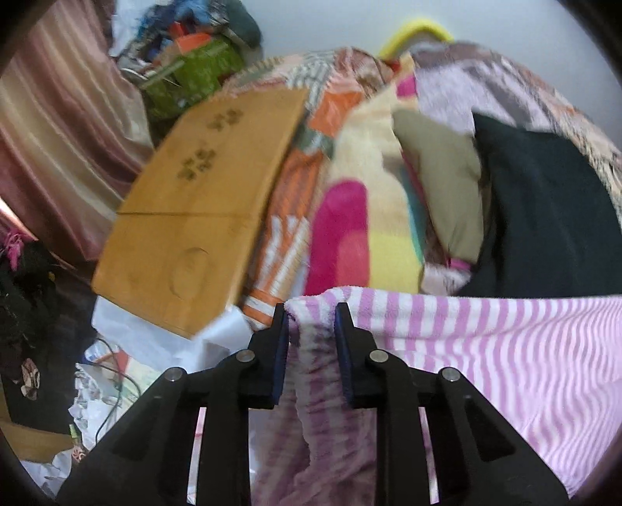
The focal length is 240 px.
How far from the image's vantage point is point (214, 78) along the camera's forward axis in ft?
2.829

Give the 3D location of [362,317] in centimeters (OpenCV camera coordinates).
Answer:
(2.4, 3.1, 10.7)

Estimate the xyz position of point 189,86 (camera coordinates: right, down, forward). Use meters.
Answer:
(-0.586, -0.788, 0.834)

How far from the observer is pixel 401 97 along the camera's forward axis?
0.336 metres

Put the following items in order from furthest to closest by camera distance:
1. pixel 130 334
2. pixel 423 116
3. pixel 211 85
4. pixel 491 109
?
1. pixel 211 85
2. pixel 130 334
3. pixel 491 109
4. pixel 423 116

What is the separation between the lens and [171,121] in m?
1.036

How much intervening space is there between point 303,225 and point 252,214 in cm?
6.9

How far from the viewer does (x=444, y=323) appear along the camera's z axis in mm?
102

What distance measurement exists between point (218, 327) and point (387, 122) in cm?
36.2

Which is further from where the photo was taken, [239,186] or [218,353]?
[239,186]

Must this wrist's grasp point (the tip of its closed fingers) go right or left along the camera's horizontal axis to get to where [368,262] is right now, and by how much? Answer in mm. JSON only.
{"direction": "right", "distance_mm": 47}

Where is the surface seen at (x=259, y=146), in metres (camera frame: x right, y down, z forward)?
(-0.083, -0.167, 0.349)

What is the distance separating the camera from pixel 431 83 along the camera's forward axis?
1.011 feet

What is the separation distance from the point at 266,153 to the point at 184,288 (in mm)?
225

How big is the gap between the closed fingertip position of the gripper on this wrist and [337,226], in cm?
10.4

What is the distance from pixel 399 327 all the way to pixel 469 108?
36.7 centimetres

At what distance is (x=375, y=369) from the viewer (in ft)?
0.228

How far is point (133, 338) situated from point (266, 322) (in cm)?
29.0

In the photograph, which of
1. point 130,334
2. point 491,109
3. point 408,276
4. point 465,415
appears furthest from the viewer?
point 130,334

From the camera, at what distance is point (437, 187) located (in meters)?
0.170

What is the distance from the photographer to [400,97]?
1.108 ft

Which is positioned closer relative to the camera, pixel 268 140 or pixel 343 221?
pixel 343 221

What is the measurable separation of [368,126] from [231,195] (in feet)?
0.772

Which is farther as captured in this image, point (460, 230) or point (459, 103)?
point (459, 103)

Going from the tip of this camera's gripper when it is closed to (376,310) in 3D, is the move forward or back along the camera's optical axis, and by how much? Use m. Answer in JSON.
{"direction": "back", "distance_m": 0.025}

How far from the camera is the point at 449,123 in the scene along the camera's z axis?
266 mm

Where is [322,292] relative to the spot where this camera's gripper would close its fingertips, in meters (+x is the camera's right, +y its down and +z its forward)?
(0.009, -0.002, 0.059)
